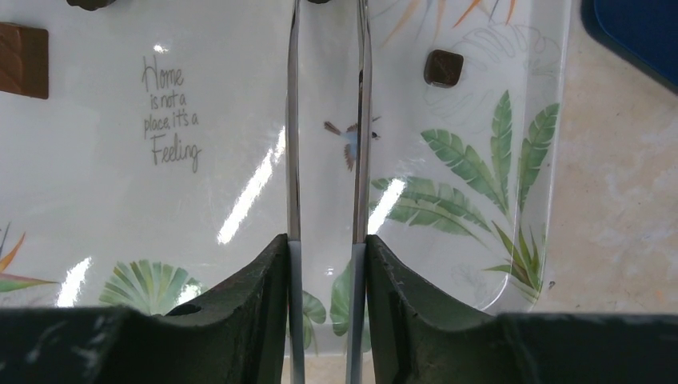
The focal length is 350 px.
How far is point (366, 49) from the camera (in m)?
0.19
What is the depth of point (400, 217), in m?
0.21
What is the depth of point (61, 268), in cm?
21.2
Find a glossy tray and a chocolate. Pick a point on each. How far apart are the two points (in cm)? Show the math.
Glossy tray: pixel (137, 219), depth ≈ 20.5 cm
Chocolate: pixel (24, 58), depth ≈ 17.3 cm
Gap in the image plane ≈ 9.3 cm
Depth gap = 20.5 − 17.3 = 3.2 cm
Distance = √(gap in the image plane² + depth gap²) = √(9.3² + 3.2²) = 9.8 cm
